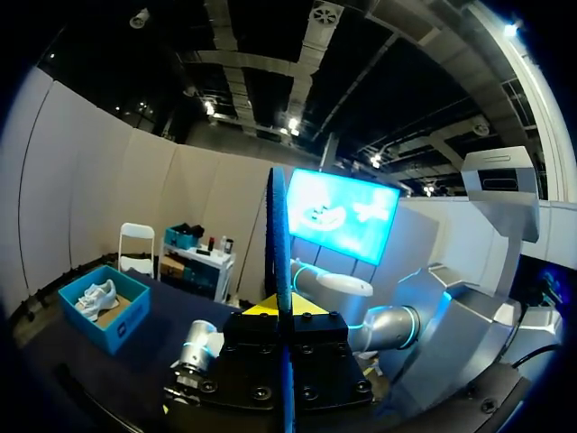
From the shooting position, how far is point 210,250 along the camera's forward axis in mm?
2003

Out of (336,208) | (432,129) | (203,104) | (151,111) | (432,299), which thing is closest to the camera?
(432,299)

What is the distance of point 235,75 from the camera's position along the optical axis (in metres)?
3.745

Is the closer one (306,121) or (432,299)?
(432,299)

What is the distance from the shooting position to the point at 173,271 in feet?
5.632

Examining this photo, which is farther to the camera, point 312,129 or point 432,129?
point 312,129

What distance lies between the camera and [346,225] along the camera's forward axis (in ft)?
5.180

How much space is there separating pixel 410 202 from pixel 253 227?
273.7cm

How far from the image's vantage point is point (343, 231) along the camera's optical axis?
5.222 feet

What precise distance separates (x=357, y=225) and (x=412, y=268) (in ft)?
4.504

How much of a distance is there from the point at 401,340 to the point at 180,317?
3.040ft

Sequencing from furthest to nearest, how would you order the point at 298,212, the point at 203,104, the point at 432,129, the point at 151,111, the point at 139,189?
1. the point at 203,104
2. the point at 151,111
3. the point at 432,129
4. the point at 139,189
5. the point at 298,212

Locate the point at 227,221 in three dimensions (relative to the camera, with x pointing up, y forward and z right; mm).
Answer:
(-6, 2309, -741)

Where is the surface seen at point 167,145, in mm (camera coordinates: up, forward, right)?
(1098, 2226, -1744)

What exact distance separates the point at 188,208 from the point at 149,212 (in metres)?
0.666

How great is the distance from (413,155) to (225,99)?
21.008ft

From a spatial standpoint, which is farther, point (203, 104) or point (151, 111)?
point (203, 104)

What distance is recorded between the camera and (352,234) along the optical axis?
5.087 feet

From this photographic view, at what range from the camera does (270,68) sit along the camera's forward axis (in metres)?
3.304

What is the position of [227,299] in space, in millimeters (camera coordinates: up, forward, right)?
(-1013, 2219, -760)

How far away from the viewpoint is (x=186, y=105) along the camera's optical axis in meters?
5.306

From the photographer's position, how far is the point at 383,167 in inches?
249.19

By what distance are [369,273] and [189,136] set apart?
7515mm
